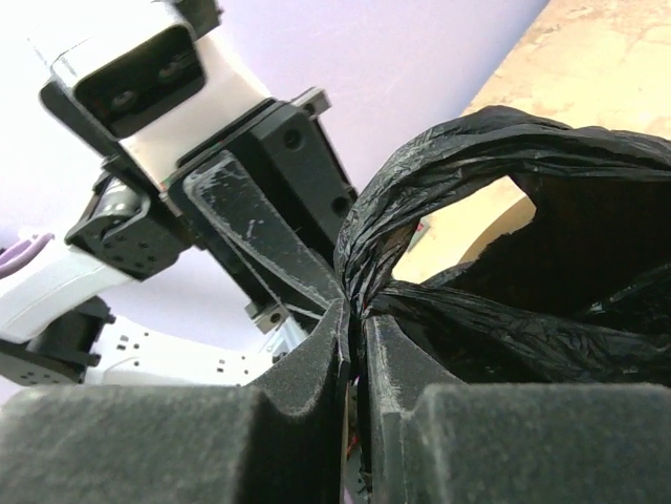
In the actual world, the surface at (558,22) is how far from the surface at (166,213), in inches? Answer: Estimated: 28.1 in.
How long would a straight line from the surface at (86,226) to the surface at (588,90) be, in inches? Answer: Roughly 24.1 in.
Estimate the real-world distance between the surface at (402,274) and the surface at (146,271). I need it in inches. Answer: Just about 17.7 in.
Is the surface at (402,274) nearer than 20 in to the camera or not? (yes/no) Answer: No
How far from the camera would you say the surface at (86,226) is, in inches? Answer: 11.3 in.
